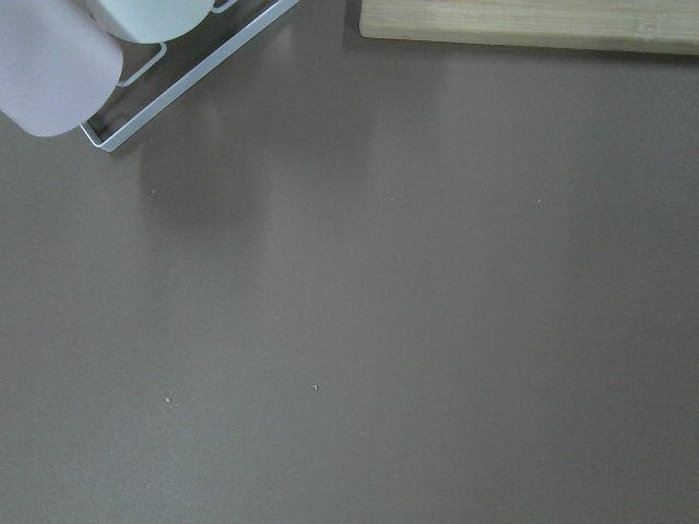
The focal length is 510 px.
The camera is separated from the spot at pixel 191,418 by 37.0 cm.
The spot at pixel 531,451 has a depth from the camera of 34.4 cm.
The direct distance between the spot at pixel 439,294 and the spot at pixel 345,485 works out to 14.9 cm.
